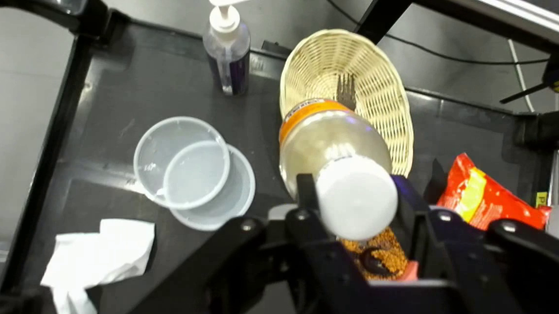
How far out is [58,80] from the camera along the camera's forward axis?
1.319 meters

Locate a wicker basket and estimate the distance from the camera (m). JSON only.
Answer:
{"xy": [396, 113], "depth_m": 0.466}

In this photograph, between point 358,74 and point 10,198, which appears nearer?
point 358,74

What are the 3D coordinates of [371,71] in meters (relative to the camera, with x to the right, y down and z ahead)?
(0.126, -0.116, 0.486)

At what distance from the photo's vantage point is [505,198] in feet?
1.503

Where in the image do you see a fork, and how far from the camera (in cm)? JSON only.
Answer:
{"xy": [346, 89], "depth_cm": 50.4}

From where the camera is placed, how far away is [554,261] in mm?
101

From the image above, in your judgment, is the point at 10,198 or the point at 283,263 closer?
the point at 283,263

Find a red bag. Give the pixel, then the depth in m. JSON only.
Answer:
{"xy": [495, 201], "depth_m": 0.454}

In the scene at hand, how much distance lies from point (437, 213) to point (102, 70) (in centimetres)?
48.6

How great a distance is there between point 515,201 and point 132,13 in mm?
1435

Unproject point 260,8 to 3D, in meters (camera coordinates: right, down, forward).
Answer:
(-0.075, -0.597, 1.447)

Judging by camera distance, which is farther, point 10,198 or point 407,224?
point 10,198

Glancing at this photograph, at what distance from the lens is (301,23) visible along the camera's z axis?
1.452 meters

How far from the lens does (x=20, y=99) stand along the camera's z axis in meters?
1.297

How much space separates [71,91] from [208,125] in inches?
7.30

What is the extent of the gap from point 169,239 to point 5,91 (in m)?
1.214

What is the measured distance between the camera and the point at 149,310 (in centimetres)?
8.3

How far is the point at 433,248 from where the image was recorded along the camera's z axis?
119 millimetres

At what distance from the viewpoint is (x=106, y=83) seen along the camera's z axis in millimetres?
488
